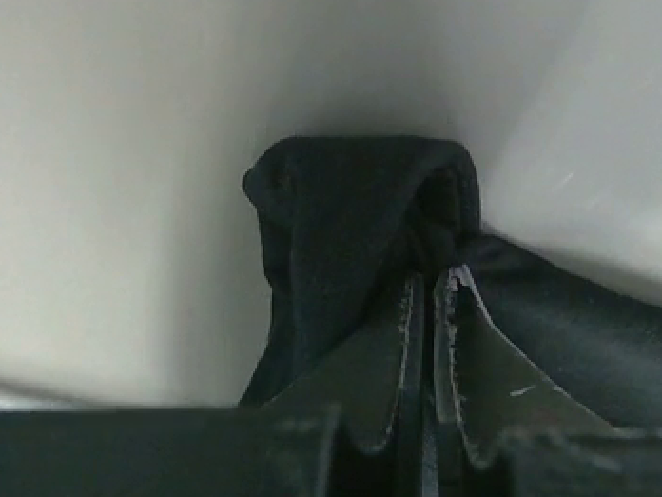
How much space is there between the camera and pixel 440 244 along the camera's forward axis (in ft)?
0.45

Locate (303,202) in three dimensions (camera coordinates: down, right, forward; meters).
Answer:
(-0.008, -0.005, 0.131)

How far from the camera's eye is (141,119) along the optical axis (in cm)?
13.7

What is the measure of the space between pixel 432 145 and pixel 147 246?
0.06 metres

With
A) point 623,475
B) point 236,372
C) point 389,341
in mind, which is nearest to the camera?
point 623,475

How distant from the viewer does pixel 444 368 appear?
0.09 metres

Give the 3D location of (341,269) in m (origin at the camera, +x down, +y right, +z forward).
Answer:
(0.003, 0.002, 0.129)

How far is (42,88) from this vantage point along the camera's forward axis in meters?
0.14

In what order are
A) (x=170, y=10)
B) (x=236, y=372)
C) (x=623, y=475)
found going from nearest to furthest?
(x=623, y=475) → (x=170, y=10) → (x=236, y=372)

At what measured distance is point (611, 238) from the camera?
0.14 metres

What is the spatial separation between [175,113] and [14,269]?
0.05 meters

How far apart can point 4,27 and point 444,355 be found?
93 millimetres

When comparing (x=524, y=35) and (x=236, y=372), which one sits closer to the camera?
(x=524, y=35)

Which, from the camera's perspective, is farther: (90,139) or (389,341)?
(90,139)

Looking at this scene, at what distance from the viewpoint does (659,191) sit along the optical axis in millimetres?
132

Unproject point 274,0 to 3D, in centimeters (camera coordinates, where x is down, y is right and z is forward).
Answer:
(-4.0, -0.9, 12.1)

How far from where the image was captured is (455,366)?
0.305 ft

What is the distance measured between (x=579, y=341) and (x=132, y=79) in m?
0.10

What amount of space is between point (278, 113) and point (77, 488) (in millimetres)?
104

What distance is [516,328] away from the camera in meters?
0.15

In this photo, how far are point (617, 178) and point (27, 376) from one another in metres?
0.14

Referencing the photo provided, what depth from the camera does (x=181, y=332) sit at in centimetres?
16.9

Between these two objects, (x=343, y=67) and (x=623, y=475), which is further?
(x=343, y=67)
